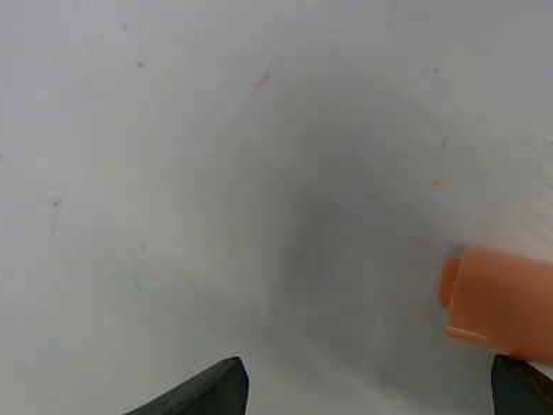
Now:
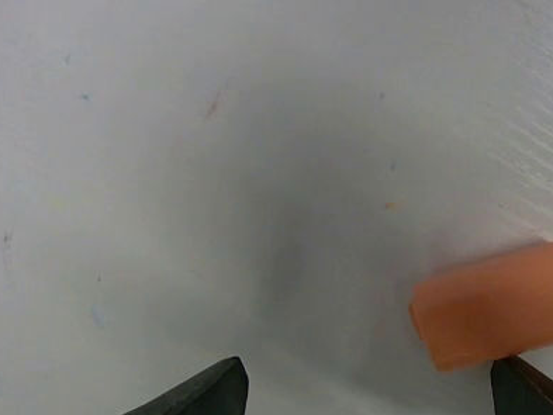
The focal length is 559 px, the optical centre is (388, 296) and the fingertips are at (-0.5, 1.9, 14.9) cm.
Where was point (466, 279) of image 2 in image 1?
[510, 263]
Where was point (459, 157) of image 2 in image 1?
[512, 137]
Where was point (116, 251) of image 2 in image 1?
[155, 226]
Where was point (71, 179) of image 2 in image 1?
[119, 148]
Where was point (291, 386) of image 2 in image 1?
[312, 374]
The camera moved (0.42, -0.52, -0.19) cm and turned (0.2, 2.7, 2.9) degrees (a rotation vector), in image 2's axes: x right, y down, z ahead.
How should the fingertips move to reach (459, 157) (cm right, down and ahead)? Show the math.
In image 1: (512, 137)
Lens distortion: small
Corrected for the turn = (512, 137) rotated by (-0.2, -2.7, -2.9) degrees = (476, 135)
Shift in y = 135 − 157 = -22 px
Pixels from centre = 135 − 296 = -161 px
Depth = (focal length × move down − pixels from centre × move ahead) / shift = (559 × (-0.52) − (-161) × (-0.19)) / (-22) = (-290.68 − 30.59) / (-22) = -321.27 / (-22) = 14.6 cm
Right of the camera = (x − centre x) × depth / focal length = (459 − 388) × 14.6 / 559 = 1.9 cm
Down from the camera = (y − centre y) × depth / focal length = (157 − 296) × 14.6 / 559 = -3.6 cm
From the fingertips = (right, down, depth) − fingertips = (1.9, -3.6, 14.6) − (-0.5, 1.9, 14.9) = (2.4, -5.5, -0.3) cm
Between the fingers? no
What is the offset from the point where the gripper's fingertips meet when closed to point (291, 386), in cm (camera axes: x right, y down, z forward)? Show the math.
In image 1: (312, 374)
Lens distortion: small
Corrected for the turn = (312, 374) rotated by (-0.2, -2.7, -2.9) degrees = (289, 381)
Shift in y = 381 − 386 = -5 px, too small to triangulate
Depth by eye ≈ 16.4 cm
Right of the camera = (x − centre x) × depth / focal length = (291 − 388) × 16.4 / 559 = -2.8 cm
Down from the camera = (y − centre y) × depth / focal length = (386 − 296) × 16.4 / 559 = 2.6 cm
From the fingertips = (right, down, depth) − fingertips = (-2.8, 2.6, 16.4) − (-0.5, 1.9, 14.9) = (-2.3, 0.7, 1.5) cm
Between the fingers? maybe
